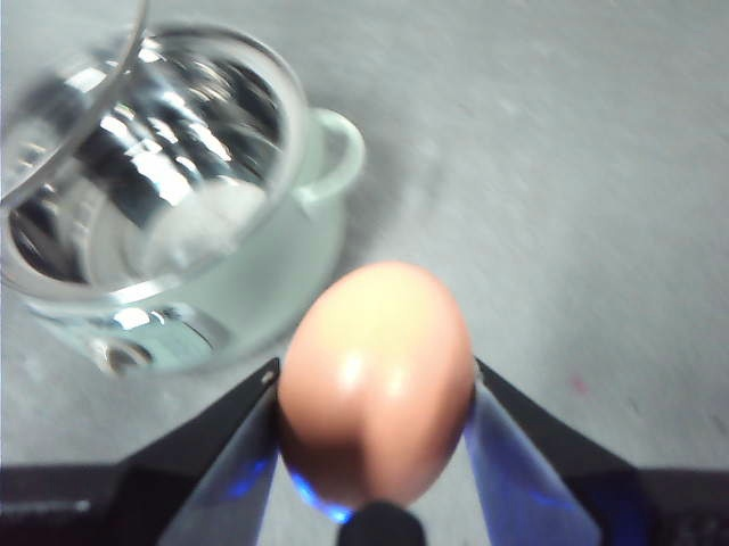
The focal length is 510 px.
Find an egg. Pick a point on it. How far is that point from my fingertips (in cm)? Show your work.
Where the fingertips would meet: at (373, 370), depth ~ 13.4 cm
Egg: at (376, 383), depth ~ 9.5 cm
Forward = object depth - fingertip depth = 9.5 - 13.4 = -3.9 cm
Right of the fingertips ~ 0.1 cm
Down from the fingertips ~ -0.5 cm
Distance = sqrt(forward**2 + right**2 + down**2) = sqrt((-3.9)**2 + 0.1**2 + (-0.5)**2) = 3.9 cm
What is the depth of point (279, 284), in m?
0.36
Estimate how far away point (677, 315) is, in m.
0.38
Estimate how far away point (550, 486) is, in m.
0.08
